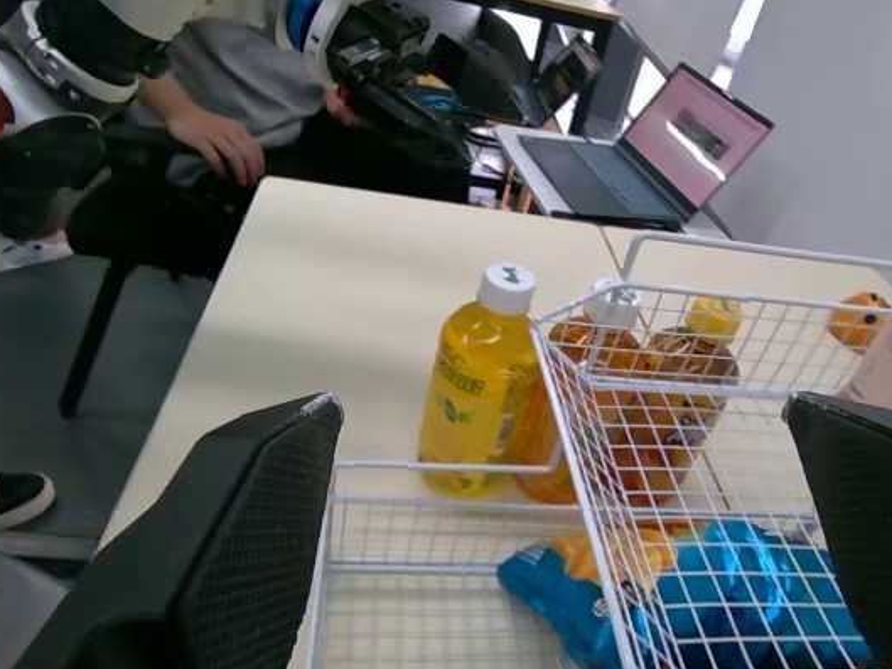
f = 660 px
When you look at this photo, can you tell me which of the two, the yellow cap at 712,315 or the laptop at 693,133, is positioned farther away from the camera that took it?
the laptop
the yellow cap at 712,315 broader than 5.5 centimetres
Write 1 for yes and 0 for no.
0
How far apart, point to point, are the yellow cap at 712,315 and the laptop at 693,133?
Just about 935 millimetres.
